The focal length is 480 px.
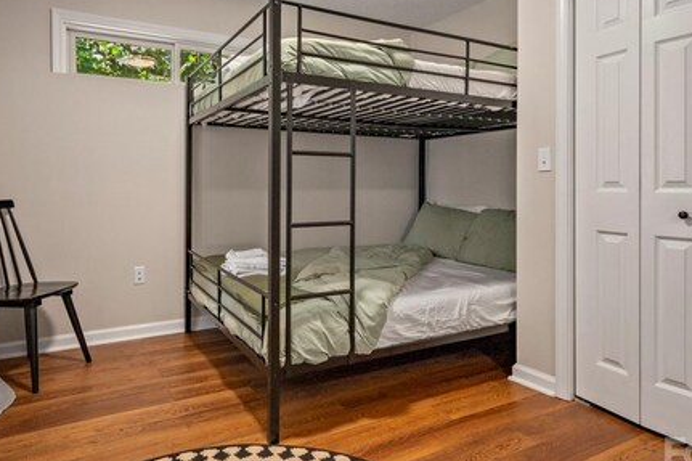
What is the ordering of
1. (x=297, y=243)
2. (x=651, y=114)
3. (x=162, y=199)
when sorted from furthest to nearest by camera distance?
1. (x=297, y=243)
2. (x=162, y=199)
3. (x=651, y=114)

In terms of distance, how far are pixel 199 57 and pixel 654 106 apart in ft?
8.96

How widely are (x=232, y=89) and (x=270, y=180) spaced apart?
2.76 ft

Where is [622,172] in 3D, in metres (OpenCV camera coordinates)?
(1.18, -0.26, 2.15)

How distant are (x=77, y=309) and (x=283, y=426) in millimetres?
1661

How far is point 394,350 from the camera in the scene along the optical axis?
7.77ft

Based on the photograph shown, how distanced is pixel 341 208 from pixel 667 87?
7.56ft

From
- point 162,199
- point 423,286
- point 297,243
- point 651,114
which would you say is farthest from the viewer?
point 297,243

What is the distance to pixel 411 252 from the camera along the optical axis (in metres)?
3.31

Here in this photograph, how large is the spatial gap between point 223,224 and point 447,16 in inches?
96.1

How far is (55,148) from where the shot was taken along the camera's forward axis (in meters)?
2.80

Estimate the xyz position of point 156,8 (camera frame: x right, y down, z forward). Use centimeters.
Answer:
(-127, -148, 304)

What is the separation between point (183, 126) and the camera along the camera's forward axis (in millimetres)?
3164

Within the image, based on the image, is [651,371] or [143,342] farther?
[143,342]

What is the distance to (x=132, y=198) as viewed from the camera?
3051mm

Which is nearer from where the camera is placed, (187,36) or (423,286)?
(423,286)

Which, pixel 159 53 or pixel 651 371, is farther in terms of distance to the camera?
pixel 159 53

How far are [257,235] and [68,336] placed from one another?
1.36 metres

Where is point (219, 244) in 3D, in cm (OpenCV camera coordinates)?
(-90, 10, 337)

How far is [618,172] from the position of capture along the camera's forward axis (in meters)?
2.16

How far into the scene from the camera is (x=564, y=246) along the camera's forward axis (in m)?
2.37

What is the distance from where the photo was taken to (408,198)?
413cm

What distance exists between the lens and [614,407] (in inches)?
89.0
